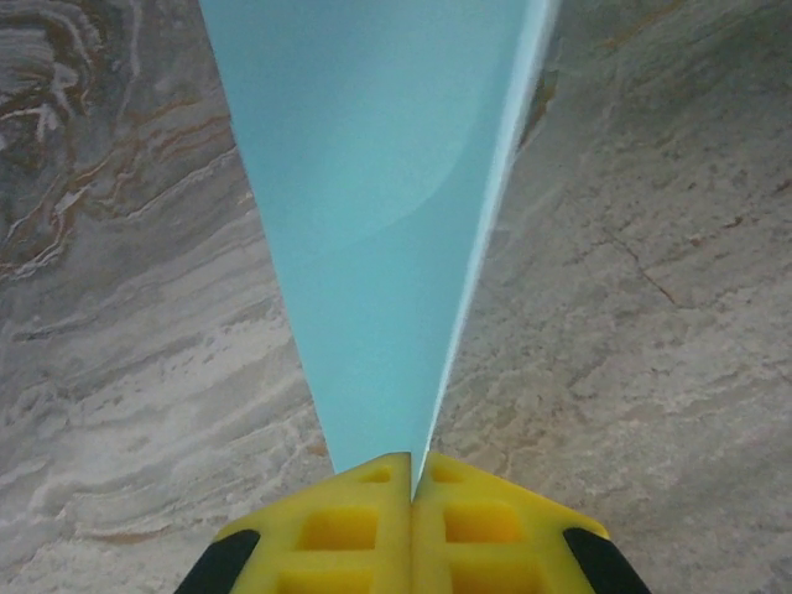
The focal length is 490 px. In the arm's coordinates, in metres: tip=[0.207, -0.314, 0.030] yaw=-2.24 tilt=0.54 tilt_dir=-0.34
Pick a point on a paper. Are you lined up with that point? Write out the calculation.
Paper: pixel (371, 223)
Where the gripper would land: (421, 461)
Error right in the image: about -0.010 m
Error up in the image: about 0.052 m
Image right, in the arm's axes = (cos(yaw), sin(yaw)) = (cos(-2.24), sin(-2.24)) = (-0.620, -0.784)
Image up, in the arm's axes = (-sin(yaw), cos(yaw)) = (0.784, -0.620)
Move = error right * image right + error up * image up = -0.010 * (-0.620, -0.784) + 0.052 * (0.784, -0.620) = (0.047, -0.024) m
Goal = tip + move = (0.207, -0.314) + (0.047, -0.024) = (0.254, -0.338) m
Distance to move = sqrt(0.047^2 + (-0.024)^2) = 0.053 m
Lined up (within 0.02 m)? 0.053 >= 0.02, so no
